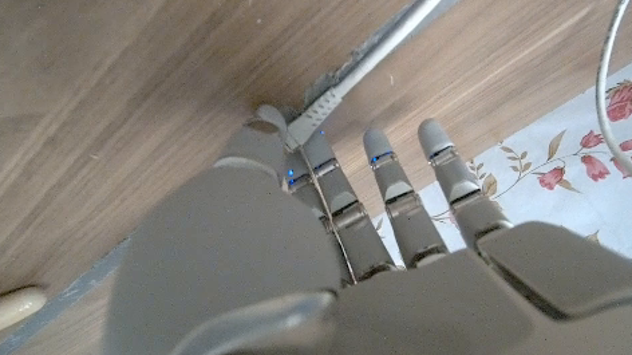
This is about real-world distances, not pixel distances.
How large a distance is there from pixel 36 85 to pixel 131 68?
27mm

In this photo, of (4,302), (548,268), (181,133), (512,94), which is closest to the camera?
(548,268)

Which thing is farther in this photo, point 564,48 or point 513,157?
point 513,157

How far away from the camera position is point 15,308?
0.642ft

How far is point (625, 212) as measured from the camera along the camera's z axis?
0.269 m

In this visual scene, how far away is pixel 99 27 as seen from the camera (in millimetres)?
98

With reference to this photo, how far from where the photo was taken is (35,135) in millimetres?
119

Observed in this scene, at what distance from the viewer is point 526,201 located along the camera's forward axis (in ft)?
1.037

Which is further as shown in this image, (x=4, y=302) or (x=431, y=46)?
(x=4, y=302)

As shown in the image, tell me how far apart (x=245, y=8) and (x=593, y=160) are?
0.370 meters

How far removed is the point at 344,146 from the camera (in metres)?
0.214

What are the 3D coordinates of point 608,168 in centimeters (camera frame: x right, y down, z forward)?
(30.3, -0.9, 28.5)

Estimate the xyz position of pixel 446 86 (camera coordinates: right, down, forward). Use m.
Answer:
(0.089, -0.056, 0.199)

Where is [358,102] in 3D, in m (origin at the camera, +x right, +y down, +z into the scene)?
(0.026, -0.040, 0.177)

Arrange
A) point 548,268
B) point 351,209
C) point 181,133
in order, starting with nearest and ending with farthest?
point 548,268 → point 351,209 → point 181,133

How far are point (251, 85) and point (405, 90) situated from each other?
0.098 meters

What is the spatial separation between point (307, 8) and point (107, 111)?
8.4 cm

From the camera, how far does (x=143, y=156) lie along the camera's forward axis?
0.147m

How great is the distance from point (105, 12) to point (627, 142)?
16.69 inches

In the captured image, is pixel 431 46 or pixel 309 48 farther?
pixel 431 46

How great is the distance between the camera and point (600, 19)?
20.3 centimetres

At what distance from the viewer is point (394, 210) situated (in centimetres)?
11.5

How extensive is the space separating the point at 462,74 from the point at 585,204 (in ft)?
0.739
